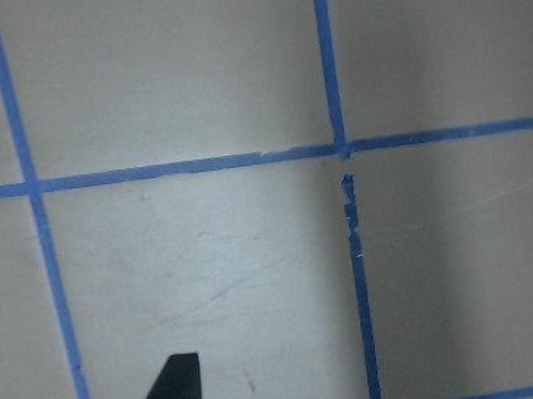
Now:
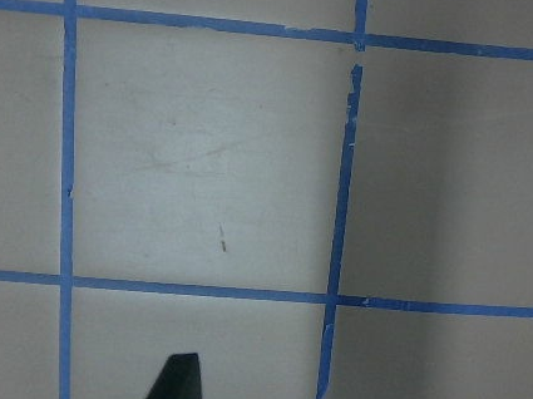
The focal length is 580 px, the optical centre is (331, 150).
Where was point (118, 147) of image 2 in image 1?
[117, 313]
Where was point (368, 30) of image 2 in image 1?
[348, 137]
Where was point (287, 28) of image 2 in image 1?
[264, 154]
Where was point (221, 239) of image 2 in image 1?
[247, 380]
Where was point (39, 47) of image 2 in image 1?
[12, 232]
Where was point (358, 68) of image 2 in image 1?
[348, 177]
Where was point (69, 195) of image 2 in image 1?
[79, 371]
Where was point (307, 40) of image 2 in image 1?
[288, 161]
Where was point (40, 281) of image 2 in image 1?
out of view
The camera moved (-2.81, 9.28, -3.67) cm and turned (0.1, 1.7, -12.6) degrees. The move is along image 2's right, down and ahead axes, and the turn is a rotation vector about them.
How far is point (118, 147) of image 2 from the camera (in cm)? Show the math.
In image 1: (117, 313)
Lens distortion: small
Corrected for the turn = (117, 313) rotated by (-0.1, -1.7, 12.6) degrees = (66, 263)
Shift in y = 263 − 147 = 116 px
Pixels from centre = 263 − 150 = 113 px
Depth = (focal length × move down − pixels from centre × move ahead) / shift = (580 × 9.28 − 113 × (-3.67)) / 116 = (5382.4 − (-414.71)) / 116 = 5797.11 / 116 = 50.0 cm
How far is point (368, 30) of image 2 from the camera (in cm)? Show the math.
In image 1: (348, 137)
Lens distortion: small
Corrected for the turn = (348, 137) rotated by (-0.1, -1.7, 12.6) degrees = (333, 140)
Shift in y = 140 − 30 = 110 px
Pixels from centre = 140 − 150 = -10 px
Depth = (focal length × move down − pixels from centre × move ahead) / shift = (580 × 9.28 − (-10) × (-3.67)) / 110 = (5382.4 − 36.7) / 110 = 5345.7 / 110 = 48.6 cm
